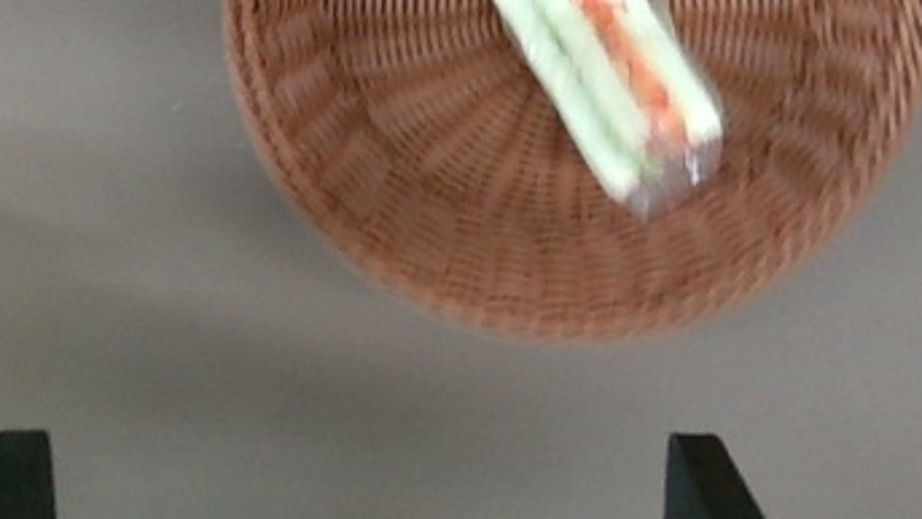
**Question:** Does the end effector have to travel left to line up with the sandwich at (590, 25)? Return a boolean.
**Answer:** false

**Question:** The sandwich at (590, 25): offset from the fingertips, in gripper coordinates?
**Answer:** right: 6.8 cm; up: 4.6 cm; forward: 23.9 cm

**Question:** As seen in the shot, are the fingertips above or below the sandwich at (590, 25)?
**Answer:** below

